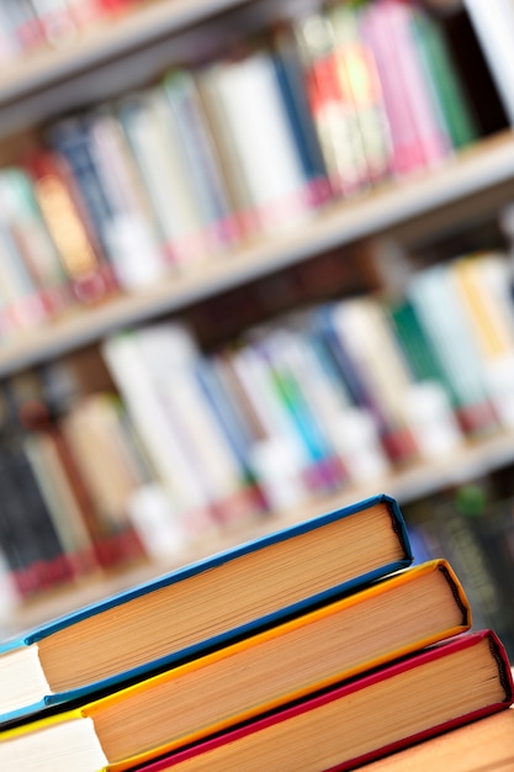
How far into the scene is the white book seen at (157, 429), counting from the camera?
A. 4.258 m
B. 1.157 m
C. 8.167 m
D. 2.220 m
D. 2.220 m
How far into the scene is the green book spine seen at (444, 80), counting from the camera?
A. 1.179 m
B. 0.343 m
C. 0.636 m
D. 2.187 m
D. 2.187 m
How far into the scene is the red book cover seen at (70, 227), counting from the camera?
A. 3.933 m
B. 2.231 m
B. 2.231 m
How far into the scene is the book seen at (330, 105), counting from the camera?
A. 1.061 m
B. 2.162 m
B. 2.162 m
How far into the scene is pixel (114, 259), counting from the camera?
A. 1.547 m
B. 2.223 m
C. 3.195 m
B. 2.223 m
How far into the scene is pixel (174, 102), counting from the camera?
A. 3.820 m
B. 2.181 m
B. 2.181 m
